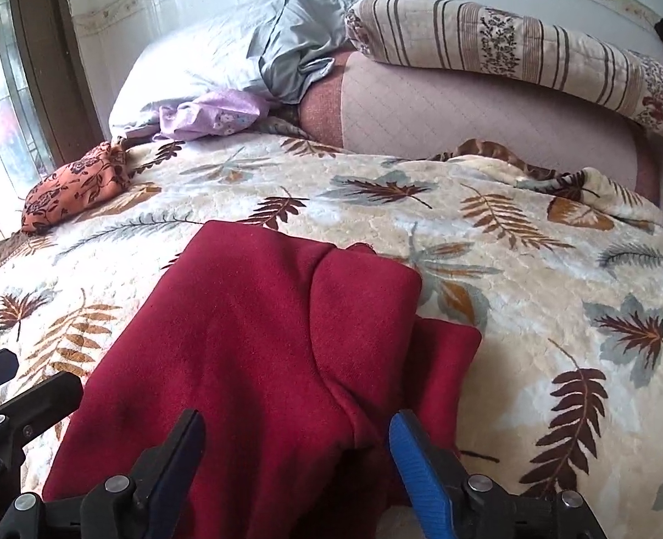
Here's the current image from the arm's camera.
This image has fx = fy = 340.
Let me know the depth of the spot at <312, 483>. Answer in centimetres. It's 11 centimetres away.
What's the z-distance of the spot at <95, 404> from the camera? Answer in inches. That's 5 inches.
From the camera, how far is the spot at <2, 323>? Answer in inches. Depth: 10 inches.
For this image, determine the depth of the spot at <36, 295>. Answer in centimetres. Maybe 30 centimetres.
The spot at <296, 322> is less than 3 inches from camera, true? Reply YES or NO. NO.
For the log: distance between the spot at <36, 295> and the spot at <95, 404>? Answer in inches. Best guess: 12 inches.
